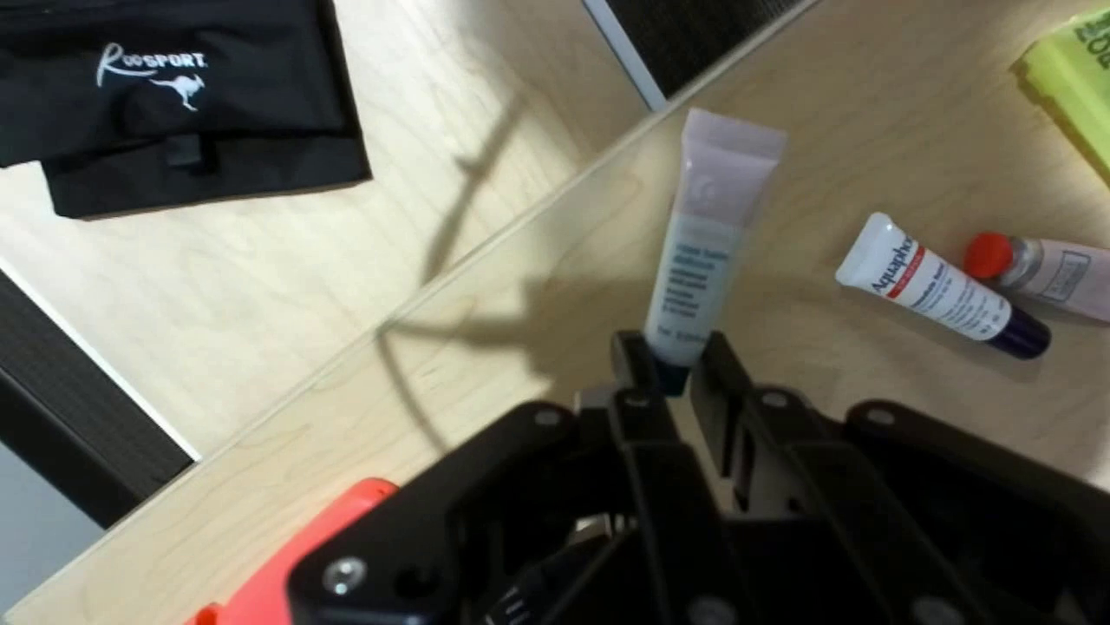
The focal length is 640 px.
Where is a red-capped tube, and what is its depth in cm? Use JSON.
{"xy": [1067, 278], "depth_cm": 23.5}
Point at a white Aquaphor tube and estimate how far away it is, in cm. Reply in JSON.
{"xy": [942, 291], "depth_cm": 23.4}
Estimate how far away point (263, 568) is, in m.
0.31
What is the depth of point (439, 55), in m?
0.30
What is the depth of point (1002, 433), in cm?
27.7
